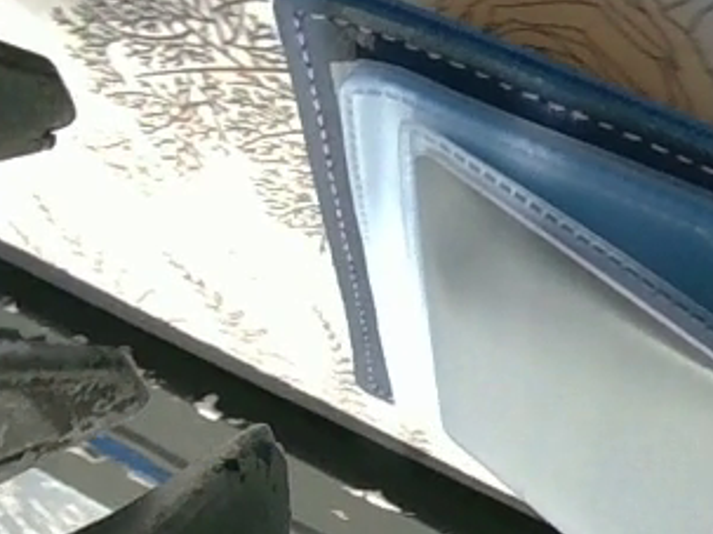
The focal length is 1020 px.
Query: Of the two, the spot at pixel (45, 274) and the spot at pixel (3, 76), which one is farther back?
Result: The spot at pixel (45, 274)
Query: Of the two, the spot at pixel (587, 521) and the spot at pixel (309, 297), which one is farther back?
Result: The spot at pixel (309, 297)
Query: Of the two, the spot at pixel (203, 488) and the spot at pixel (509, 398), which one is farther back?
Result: The spot at pixel (509, 398)
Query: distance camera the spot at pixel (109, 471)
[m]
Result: Roughly 0.335 meters
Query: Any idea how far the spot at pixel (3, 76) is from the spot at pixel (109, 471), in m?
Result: Roughly 0.202 meters
